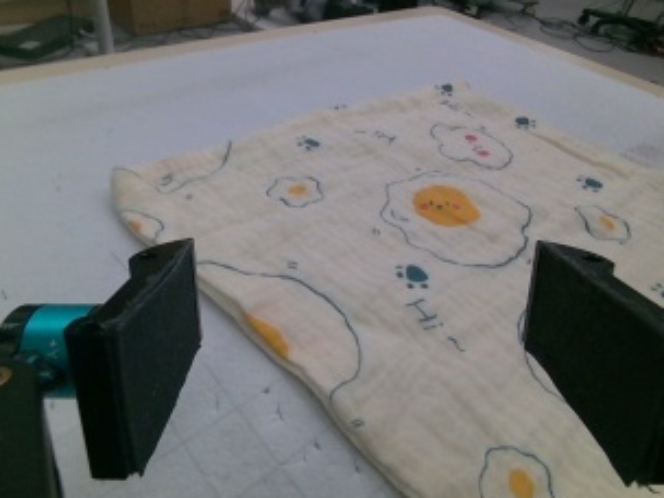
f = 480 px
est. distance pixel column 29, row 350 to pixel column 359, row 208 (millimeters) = 191
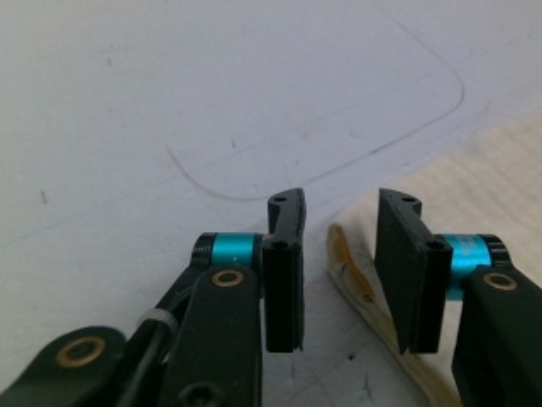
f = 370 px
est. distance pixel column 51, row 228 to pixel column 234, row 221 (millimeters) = 57
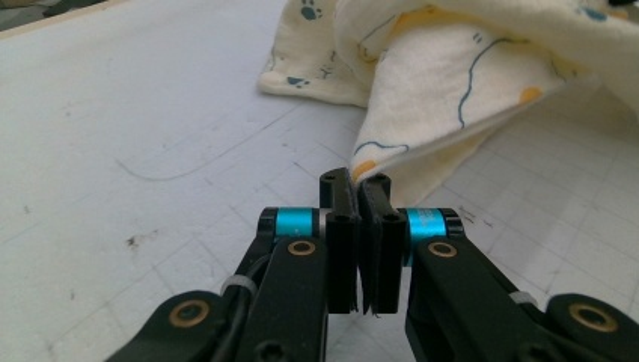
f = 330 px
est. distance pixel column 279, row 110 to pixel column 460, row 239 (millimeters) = 146
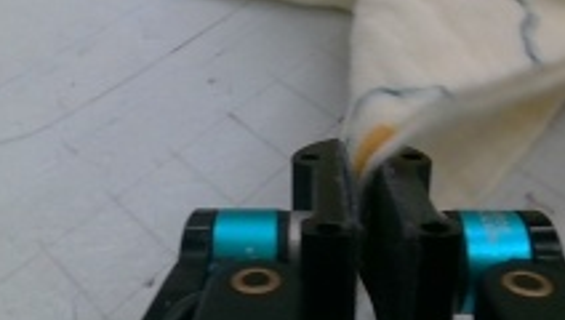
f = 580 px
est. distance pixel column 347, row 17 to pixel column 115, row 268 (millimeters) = 111
